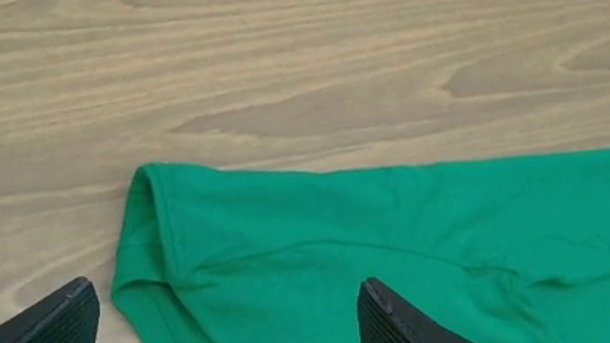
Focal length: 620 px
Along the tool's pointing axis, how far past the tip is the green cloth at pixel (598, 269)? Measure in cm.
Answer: Roughly 14.4cm.
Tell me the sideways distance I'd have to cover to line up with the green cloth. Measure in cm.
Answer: Best guess: 22.8cm right.
